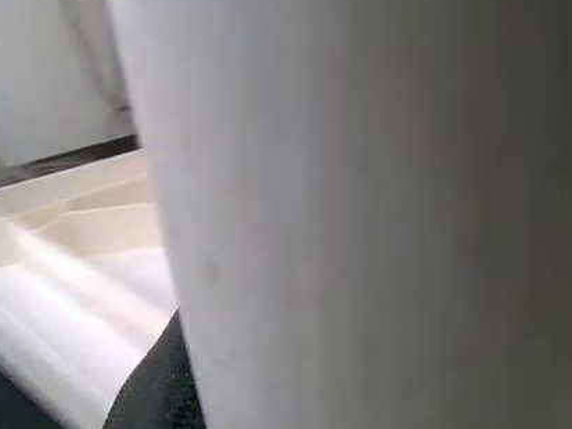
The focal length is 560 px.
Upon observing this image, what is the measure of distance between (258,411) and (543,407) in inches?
1.24

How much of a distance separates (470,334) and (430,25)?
0.03 m

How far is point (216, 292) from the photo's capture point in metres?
0.06

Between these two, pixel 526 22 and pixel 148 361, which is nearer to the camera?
pixel 526 22

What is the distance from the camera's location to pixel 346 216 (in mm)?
61

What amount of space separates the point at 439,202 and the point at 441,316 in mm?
12

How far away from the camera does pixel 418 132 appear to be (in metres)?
0.06

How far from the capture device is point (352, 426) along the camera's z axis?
63 mm

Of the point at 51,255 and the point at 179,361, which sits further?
the point at 51,255

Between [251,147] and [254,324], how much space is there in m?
0.02

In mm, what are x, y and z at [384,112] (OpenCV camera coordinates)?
(10, -10, 56)

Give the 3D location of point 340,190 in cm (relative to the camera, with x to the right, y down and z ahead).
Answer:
(0.6, -0.3, 6.1)

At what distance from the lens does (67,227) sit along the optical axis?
0.34 meters

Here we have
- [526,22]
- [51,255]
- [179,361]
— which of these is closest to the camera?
[526,22]

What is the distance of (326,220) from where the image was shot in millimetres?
61

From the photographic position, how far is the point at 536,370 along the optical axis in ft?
0.19

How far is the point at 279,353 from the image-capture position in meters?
0.06

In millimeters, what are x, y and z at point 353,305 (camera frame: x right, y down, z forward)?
(7, 9, 59)

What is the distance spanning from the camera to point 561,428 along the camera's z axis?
0.06 metres

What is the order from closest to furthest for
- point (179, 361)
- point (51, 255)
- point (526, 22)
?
point (526, 22) < point (179, 361) < point (51, 255)

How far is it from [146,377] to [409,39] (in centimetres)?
4.9

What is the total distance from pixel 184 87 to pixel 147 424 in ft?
0.12
